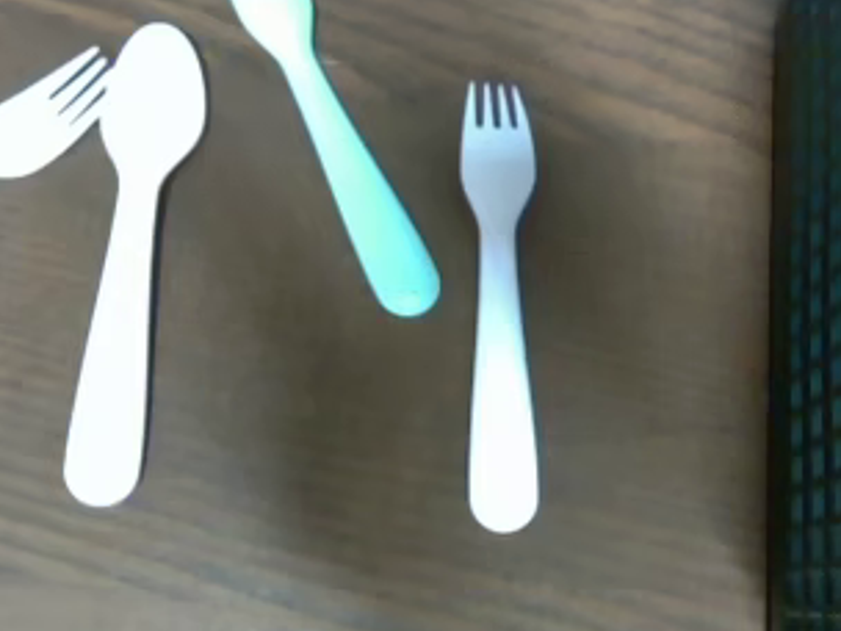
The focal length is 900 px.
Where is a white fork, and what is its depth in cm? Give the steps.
Location: (499, 161)
Opposite edges: (497, 86), (501, 532)
Size in the image = √((501 − 497)² + (532 − 86)²) = 446 px
Real size ≈ 15.8 cm
Depth = focal length × real size / size in the image = 900 × 15.8 / 446 = 31.9 cm
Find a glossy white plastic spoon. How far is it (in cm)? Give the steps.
Location: (153, 112)
Opposite edges: (83, 501), (170, 25)
Size in the image = √((170 − 83)² + (501 − 25)²) = 484 px
Real size ≈ 16.6 cm
Depth = focal length × real size / size in the image = 900 × 16.6 / 484 = 30.9 cm
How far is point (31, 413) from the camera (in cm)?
27.9
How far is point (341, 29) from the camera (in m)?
0.32
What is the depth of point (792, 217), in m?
0.30
